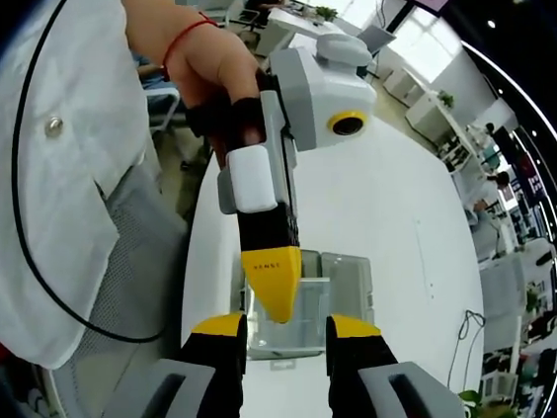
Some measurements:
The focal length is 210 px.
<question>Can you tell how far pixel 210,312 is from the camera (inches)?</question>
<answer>10.2 inches</answer>
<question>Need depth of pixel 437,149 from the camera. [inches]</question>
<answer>130.9 inches</answer>
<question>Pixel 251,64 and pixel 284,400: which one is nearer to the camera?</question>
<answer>pixel 251,64</answer>
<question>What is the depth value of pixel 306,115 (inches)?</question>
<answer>4.9 inches</answer>
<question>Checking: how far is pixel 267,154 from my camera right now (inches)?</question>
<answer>3.9 inches</answer>
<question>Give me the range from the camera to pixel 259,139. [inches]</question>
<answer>4.0 inches</answer>
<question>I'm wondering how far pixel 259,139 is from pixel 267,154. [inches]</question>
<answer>0.4 inches</answer>
